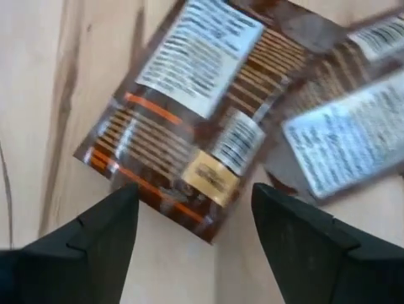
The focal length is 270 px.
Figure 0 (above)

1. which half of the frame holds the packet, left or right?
right
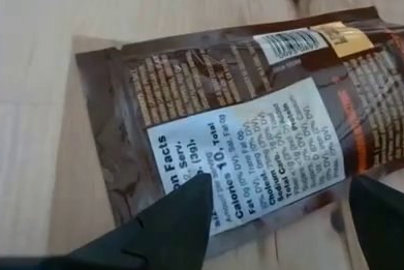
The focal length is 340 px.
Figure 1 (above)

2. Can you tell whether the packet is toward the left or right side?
right
